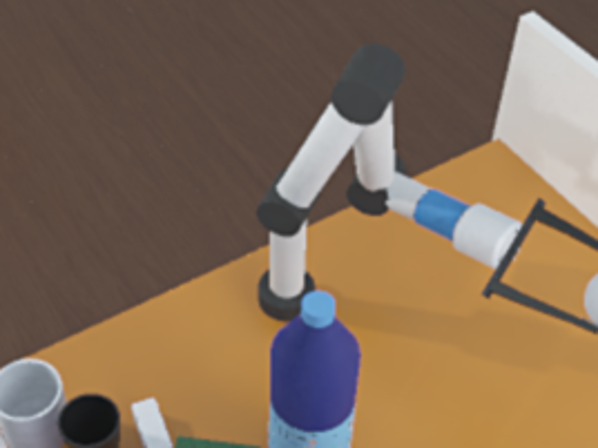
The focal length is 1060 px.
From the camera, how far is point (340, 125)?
1.09 meters

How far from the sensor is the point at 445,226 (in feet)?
4.04

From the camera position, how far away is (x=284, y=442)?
1.11m

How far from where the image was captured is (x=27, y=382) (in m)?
1.23

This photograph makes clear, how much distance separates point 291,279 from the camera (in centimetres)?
131.3

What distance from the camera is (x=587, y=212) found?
4.860 ft

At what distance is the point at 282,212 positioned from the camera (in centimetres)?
120.9
